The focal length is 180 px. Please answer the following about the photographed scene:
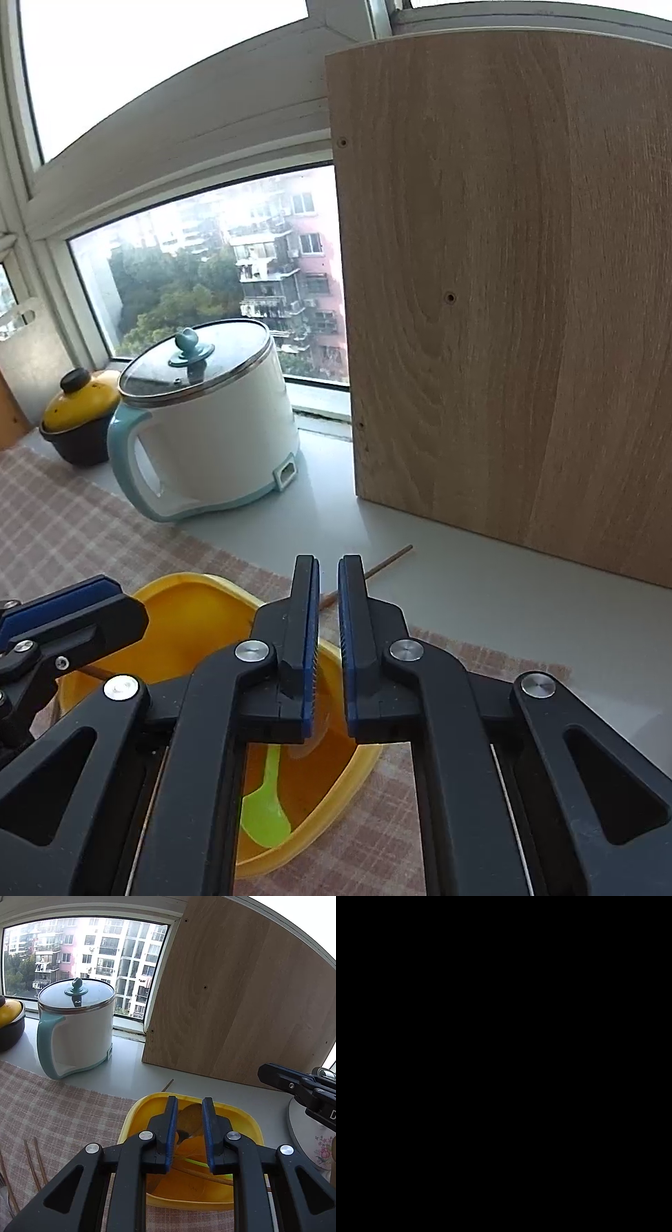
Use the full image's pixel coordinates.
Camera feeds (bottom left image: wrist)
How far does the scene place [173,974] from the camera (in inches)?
12.19

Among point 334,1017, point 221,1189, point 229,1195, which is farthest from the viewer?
point 334,1017

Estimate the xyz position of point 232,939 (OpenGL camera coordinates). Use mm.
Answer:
(118, 243, -260)

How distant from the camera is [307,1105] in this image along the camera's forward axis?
0.09 metres

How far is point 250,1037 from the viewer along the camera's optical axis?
37.3 centimetres

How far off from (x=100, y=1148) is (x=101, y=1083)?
0.958ft

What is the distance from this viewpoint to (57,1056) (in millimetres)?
265

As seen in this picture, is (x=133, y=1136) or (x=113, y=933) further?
(x=113, y=933)

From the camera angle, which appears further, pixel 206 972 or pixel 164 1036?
pixel 164 1036

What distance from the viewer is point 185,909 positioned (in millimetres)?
235

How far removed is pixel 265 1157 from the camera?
0.06 m

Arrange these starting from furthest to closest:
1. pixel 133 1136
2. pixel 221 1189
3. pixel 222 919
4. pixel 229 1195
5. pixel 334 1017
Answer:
pixel 334 1017 > pixel 222 919 > pixel 221 1189 > pixel 229 1195 > pixel 133 1136

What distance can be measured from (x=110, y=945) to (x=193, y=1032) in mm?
322

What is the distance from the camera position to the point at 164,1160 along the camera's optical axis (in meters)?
0.07

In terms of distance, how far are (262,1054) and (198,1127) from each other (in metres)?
0.30

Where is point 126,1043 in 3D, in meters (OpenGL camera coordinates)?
(-0.112, 0.054, -0.459)

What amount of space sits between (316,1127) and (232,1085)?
0.24m

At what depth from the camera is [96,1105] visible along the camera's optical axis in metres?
0.30

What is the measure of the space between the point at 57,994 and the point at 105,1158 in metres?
0.33

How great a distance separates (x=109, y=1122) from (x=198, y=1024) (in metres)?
0.26

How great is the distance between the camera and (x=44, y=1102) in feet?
0.87

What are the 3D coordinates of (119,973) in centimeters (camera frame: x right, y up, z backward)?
(-13.9, 24.4, -42.3)
